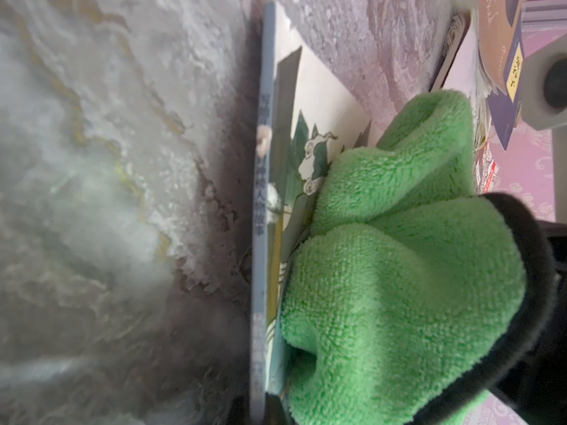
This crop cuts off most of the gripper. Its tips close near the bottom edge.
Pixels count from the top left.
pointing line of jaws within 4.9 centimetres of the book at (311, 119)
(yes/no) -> No
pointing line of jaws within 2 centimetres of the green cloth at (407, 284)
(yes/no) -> No
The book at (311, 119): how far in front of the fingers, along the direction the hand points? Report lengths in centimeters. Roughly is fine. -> 5 centimetres
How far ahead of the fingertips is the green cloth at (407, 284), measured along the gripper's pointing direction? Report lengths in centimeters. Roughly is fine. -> 2 centimetres
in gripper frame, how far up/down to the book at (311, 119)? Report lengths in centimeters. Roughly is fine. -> Up: 7 centimetres
